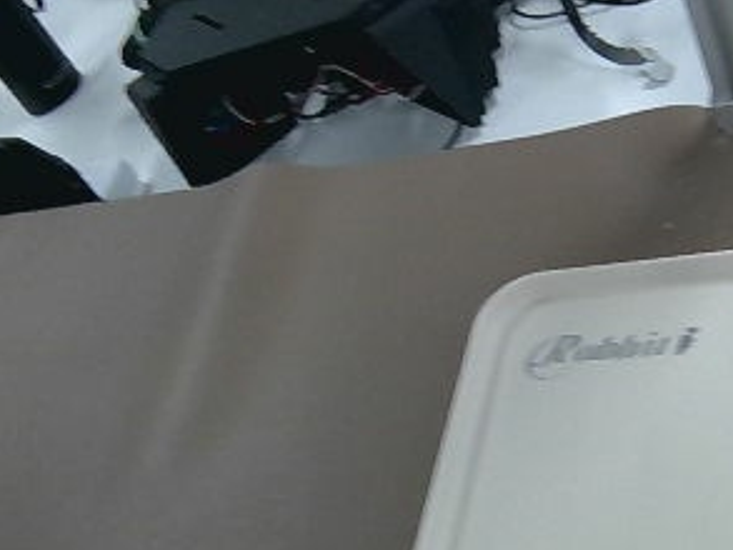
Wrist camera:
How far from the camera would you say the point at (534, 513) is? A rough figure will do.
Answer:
52cm or so.
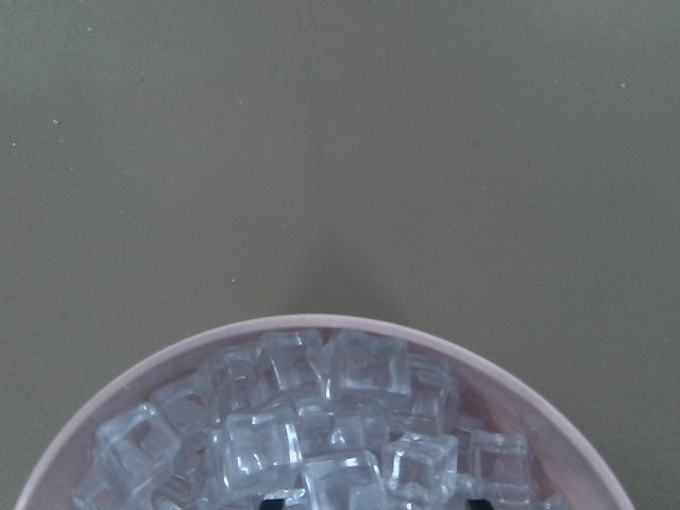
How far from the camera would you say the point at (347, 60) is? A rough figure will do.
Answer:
24cm or so.
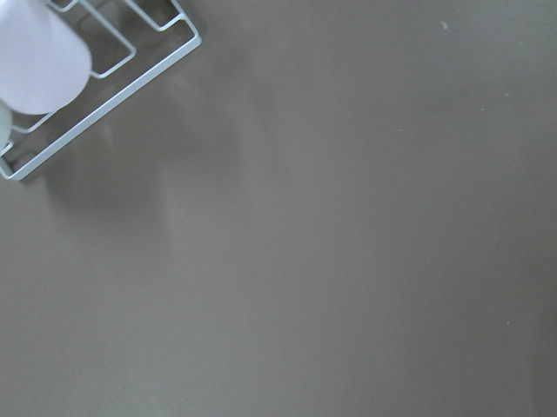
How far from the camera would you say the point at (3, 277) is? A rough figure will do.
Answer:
39cm or so.
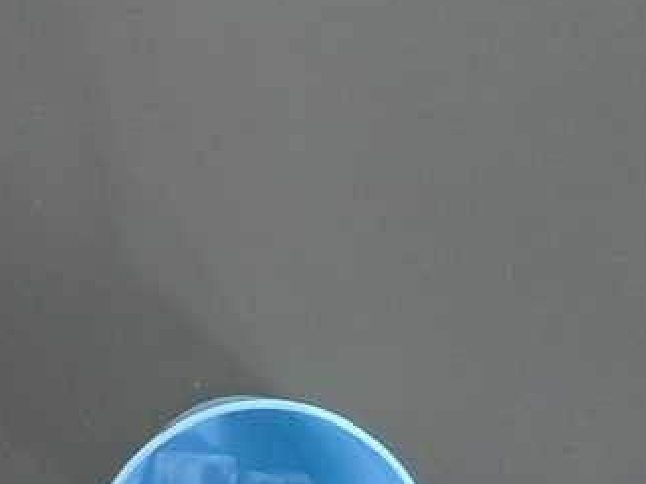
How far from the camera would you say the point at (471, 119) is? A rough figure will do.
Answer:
30cm or so.
